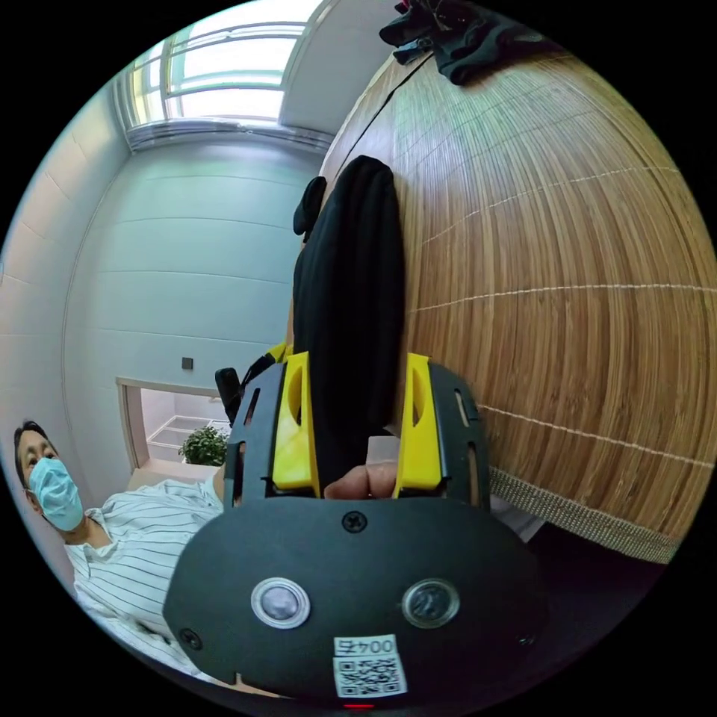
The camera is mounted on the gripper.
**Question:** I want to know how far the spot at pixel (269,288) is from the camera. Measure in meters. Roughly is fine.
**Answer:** Roughly 1.80m from the viewpoint.

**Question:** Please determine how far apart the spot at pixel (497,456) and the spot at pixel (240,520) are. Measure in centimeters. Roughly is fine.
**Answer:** 13cm or so.

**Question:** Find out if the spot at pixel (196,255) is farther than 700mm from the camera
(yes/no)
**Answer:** yes

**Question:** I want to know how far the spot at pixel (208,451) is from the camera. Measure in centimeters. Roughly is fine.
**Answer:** 220cm.

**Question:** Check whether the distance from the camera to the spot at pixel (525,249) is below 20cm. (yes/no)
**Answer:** yes

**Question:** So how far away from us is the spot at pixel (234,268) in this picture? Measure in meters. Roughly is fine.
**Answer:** Around 1.63m.

